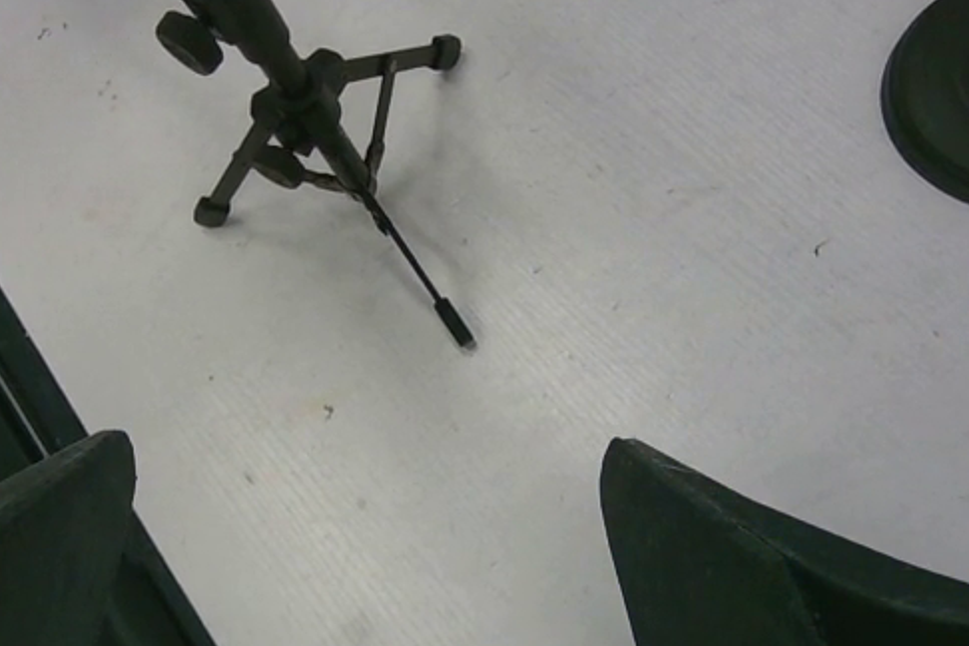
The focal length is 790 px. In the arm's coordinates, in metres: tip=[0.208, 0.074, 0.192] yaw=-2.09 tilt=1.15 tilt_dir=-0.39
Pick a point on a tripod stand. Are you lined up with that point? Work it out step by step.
Tripod stand: pixel (228, 0)
Going straight down, the gripper lands at: (497, 523)
Error right in the image ≈ -0.058 m
Error up in the image ≈ 0.149 m
Image right, in the arm's axes = (cos(yaw), sin(yaw)) = (cos(-2.09), sin(-2.09)) = (-0.496, -0.868)
Image up, in the arm's axes = (-sin(yaw), cos(yaw)) = (0.868, -0.496)
Move = error right × image right + error up × image up = -0.058 × (-0.496, -0.868) + 0.149 × (0.868, -0.496) = (0.158, -0.024) m
Goal = tip + move = (0.208, 0.074) + (0.158, -0.024) = (0.366, 0.050) m
Length of the move = √(0.158² + (-0.024)²) = 0.160 m
Lined up (within 0.02 m)? 0.160 ≥ 0.02, so no
